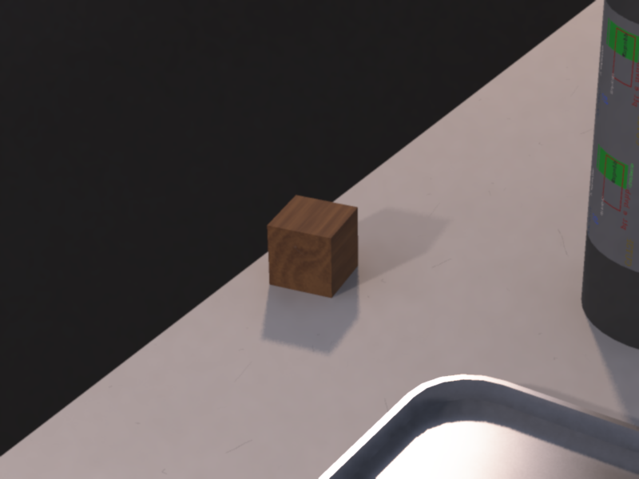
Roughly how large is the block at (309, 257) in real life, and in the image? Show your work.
True span ≈ 4.6 cm
Opposite edges: (303, 291), (321, 200)
Apparent span = √((321 - 303)² + (291 - 200)²) = 93 px
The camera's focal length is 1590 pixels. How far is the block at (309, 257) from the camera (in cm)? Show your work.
Distance = focal length · true span / apparent span = 1590 · 4.6 / 93 = 78.6 cm
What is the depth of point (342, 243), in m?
0.77
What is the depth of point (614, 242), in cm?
71.4
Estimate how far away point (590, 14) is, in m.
1.08
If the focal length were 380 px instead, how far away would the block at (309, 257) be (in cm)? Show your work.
Distance = focal length · true span / apparent span = 380 · 4.6 / 93 = 18.8 cm
